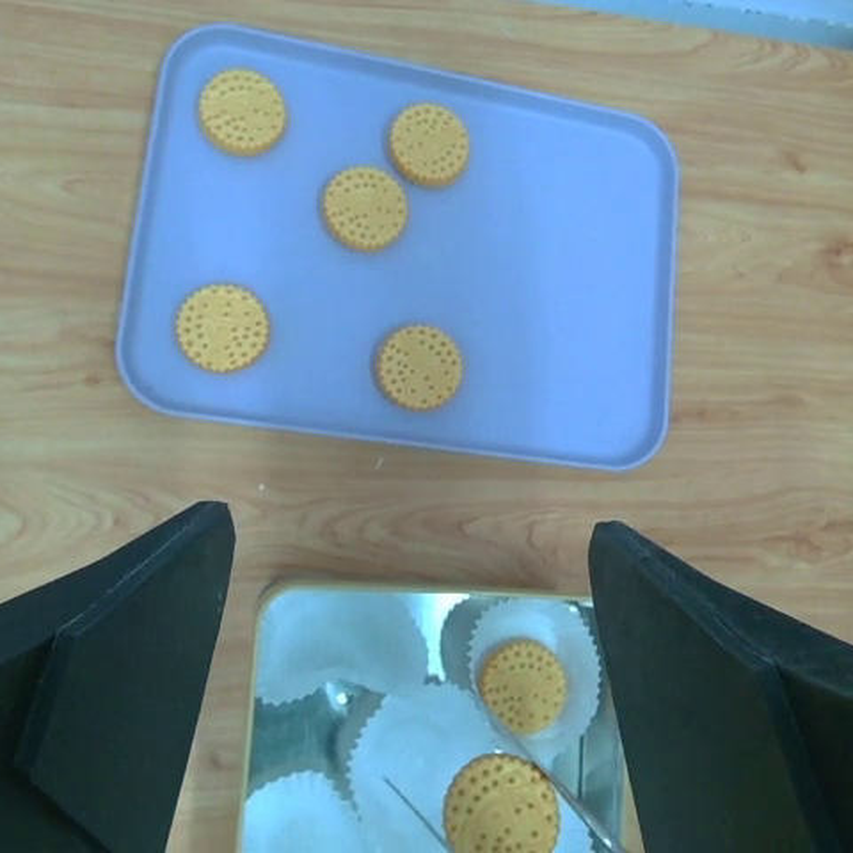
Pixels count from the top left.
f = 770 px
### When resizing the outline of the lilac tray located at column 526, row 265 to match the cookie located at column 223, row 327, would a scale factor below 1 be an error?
no

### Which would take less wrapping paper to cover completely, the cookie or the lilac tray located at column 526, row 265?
the cookie

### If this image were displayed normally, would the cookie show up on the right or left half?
left

